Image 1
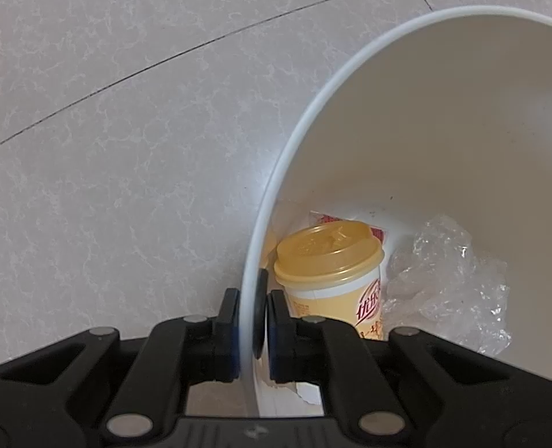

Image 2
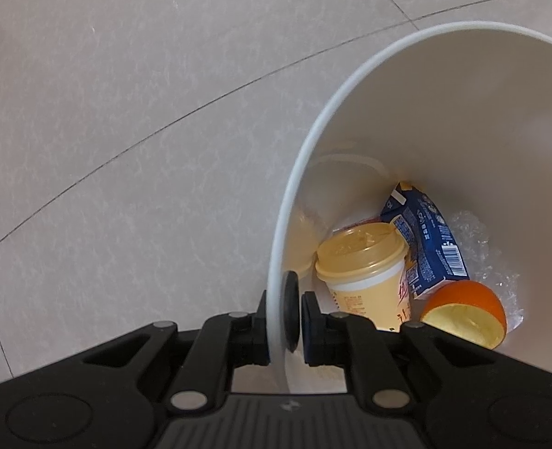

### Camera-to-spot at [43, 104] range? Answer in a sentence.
Its depth is about 37.2 cm.

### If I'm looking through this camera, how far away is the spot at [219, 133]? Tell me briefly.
Roughly 33.3 cm.

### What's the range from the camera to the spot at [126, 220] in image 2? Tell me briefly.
Maybe 33.1 cm.

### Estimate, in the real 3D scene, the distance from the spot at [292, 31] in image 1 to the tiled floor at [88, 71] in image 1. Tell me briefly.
roughly 18.3 cm

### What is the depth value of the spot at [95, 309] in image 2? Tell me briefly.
Around 32.2 cm.

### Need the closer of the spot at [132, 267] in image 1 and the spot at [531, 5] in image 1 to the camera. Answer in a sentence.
The closer one is the spot at [132, 267] in image 1.

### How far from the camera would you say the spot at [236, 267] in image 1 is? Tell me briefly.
Looks like 32.4 cm.

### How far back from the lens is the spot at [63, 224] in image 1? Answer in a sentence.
It's roughly 31.9 cm from the lens.

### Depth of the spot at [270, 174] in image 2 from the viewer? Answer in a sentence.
Its depth is about 32.3 cm.

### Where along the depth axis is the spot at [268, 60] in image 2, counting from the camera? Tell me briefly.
34.3 cm from the camera.

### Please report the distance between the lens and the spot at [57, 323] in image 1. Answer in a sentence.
I'd say 30.9 cm.

